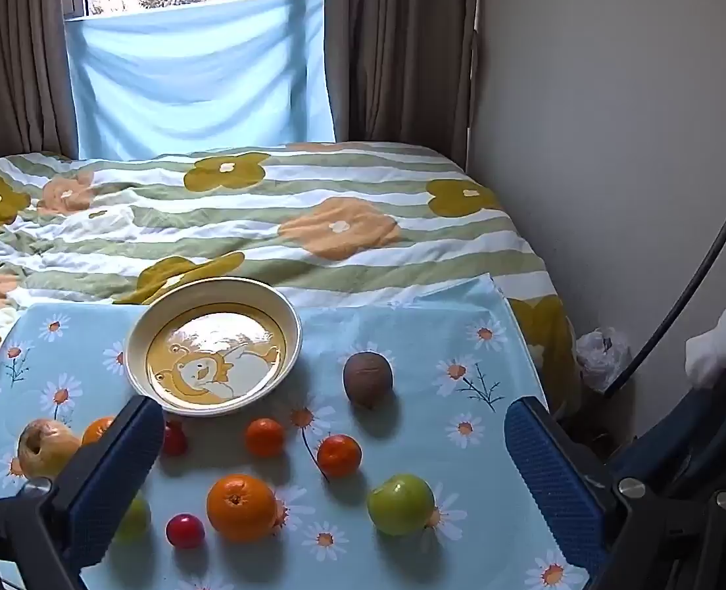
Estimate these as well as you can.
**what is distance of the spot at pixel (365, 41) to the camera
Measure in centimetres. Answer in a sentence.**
The depth of the spot at pixel (365, 41) is 128.8 centimetres.

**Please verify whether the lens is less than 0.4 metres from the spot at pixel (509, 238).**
no

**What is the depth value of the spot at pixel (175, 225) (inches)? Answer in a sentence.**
From the viewpoint of this photo, the spot at pixel (175, 225) is 37.9 inches away.

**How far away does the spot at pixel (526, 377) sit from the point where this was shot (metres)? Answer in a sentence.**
The camera sees the spot at pixel (526, 377) at a depth of 0.420 metres.

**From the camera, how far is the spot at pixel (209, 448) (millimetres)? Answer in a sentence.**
Seen from the camera, the spot at pixel (209, 448) lies at a depth of 346 millimetres.

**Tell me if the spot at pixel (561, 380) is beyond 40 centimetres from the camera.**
yes

